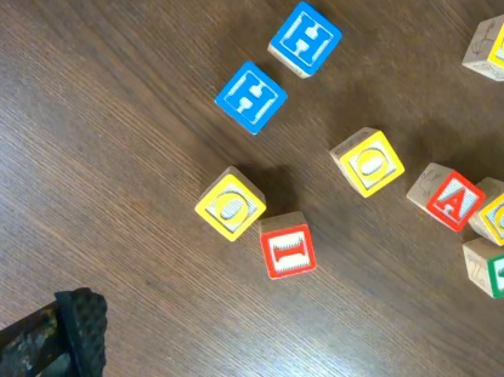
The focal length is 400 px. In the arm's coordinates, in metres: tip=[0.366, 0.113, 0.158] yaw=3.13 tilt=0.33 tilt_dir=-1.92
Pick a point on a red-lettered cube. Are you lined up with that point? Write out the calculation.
Red-lettered cube: at (287, 239)
Spot straight below the gripper: (268, 184)
Offset right in the image ≈ 0.010 m
Offset up in the image ≈ -0.028 m
Image right, in the arm's axes = (cos(yaw), sin(yaw)) = (cos(3.13), sin(3.13)) = (-1.000, 0.012)
Image up, in the arm's axes = (-sin(yaw), cos(yaw)) = (-0.012, -1.000)
Move = offset right × image right + offset up × image up = 0.010 × (-1.000, 0.012) + (-0.028) × (-0.012, -1.000) = (-0.010, 0.028) m
New position = tip + move = (0.366, 0.113) + (-0.010, 0.028) = (0.356, 0.141) m
Length of the move = √((-0.010)² + 0.028²) = 0.030 m
Lined up (within 0.02 m)? 0.030 ≥ 0.02, so no
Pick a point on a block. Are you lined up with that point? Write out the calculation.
Block: at (230, 206)
Spot straight below the gripper: (268, 184)
Offset right in the image ≈ -0.024 m
Offset up in the image ≈ -0.007 m
Image right, in the arm's axes = (cos(yaw), sin(yaw)) = (cos(3.13), sin(3.13)) = (-1.000, 0.012)
Image up, in the arm's axes = (-sin(yaw), cos(yaw)) = (-0.012, -1.000)
Move = offset right × image right + offset up × image up = -0.024 × (-1.000, 0.012) + (-0.007) × (-0.012, -1.000) = (0.024, 0.007) m
New position = tip + move = (0.366, 0.113) + (0.024, 0.007) = (0.390, 0.120) m
Length of the move = √(0.024² + 0.007²) = 0.025 m
Lined up (within 0.02 m)? 0.025 ≥ 0.02, so no
